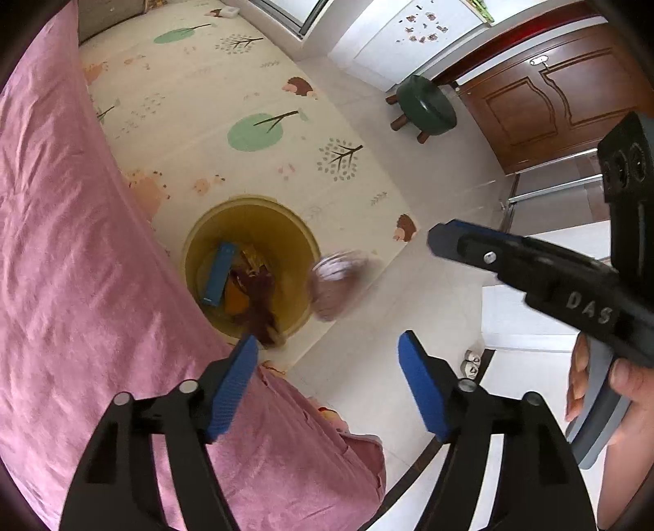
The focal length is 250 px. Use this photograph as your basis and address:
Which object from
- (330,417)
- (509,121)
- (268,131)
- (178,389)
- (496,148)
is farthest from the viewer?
(496,148)

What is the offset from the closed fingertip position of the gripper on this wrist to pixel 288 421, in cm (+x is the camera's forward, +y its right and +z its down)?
(10.6, -4.3, 12.7)

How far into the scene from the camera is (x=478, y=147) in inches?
61.25

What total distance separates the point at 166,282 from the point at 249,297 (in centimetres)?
46.1

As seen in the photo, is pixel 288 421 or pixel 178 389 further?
pixel 288 421

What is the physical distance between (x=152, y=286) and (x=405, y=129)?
1.34m

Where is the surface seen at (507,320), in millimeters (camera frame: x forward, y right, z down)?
(1140, 1017, 266)

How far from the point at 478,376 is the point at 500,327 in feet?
1.02

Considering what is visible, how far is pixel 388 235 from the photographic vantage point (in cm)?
95.4

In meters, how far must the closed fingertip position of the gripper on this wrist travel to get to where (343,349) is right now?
0.74

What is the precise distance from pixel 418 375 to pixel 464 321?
1.32 meters

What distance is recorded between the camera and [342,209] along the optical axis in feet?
2.85

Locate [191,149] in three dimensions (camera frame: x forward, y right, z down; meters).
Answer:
(0.632, -0.426, -0.385)

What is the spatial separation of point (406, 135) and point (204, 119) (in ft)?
3.16

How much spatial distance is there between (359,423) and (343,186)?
89.6 cm

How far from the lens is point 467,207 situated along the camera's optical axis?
132.2 centimetres

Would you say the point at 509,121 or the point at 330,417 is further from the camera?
the point at 509,121

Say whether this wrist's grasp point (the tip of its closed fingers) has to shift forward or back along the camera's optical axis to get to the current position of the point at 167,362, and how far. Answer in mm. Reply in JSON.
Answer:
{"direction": "forward", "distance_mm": 33}

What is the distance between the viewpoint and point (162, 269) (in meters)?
0.20

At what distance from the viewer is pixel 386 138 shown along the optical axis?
3.419ft

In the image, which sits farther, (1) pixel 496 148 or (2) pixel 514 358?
(1) pixel 496 148

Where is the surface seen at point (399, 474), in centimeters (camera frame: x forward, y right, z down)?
(90.9, 35.1, 99.2)

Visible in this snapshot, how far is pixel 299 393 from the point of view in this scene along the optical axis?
1.284ft

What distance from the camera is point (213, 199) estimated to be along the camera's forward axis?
2.174 feet

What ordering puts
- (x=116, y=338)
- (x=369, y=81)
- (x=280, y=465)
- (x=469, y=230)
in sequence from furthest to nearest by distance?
(x=369, y=81) > (x=280, y=465) > (x=116, y=338) > (x=469, y=230)

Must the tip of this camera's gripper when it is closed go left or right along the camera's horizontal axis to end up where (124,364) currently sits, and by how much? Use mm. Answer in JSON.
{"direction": "left", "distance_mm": 163}

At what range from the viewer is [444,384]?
76 millimetres
